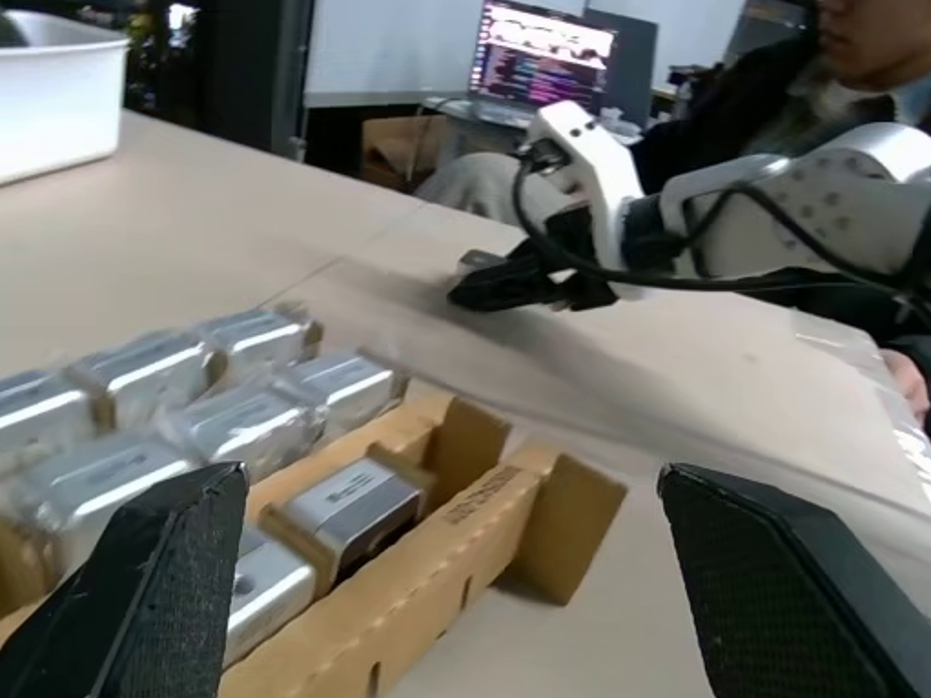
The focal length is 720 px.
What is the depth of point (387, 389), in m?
0.263
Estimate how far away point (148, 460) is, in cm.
19.5
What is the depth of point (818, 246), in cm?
31.6
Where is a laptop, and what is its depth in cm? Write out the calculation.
Position in the image: (540, 55)
Opposite edges: (474, 56), (606, 84)
Apparent span = sqrt((606 - 474)^2 + (84 - 56)^2) = 135 px
True span ≈ 28.1 cm
Distance = focal length * true span / apparent span = 720 * 28.1 / 135 = 149.9 cm
